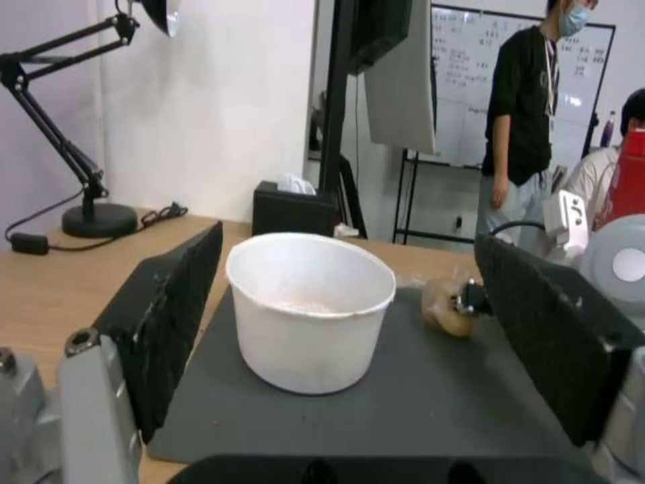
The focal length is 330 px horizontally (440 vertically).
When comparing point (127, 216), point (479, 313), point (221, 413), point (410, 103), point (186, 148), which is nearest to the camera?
point (221, 413)

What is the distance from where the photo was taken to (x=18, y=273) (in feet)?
1.752

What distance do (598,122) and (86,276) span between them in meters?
3.788

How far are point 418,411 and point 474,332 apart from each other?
0.731 feet

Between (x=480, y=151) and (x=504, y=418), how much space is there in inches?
113.43

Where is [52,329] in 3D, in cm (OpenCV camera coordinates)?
(-36.6, 9.0, 43.4)

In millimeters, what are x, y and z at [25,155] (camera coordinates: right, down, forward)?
(-781, -168, 847)

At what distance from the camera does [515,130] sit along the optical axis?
5.961ft

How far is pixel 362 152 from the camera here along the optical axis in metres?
3.047

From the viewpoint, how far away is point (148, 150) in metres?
0.872

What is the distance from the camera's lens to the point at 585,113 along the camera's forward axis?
2.852 meters

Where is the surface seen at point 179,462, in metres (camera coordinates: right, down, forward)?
(-0.135, 0.156, 0.305)

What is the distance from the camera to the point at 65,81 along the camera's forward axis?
0.800 metres

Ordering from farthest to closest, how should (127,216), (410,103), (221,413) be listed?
(410,103) > (127,216) > (221,413)

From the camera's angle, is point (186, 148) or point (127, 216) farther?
point (186, 148)

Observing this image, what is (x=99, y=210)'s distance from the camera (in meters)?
0.753

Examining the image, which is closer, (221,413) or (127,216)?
(221,413)

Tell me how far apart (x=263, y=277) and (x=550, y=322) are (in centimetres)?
44.5

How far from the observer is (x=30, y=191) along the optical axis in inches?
34.12

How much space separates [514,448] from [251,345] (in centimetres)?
30.7

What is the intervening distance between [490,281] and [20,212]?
1.166 meters

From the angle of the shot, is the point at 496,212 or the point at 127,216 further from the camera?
the point at 496,212

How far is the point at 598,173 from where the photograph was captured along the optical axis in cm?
189.7
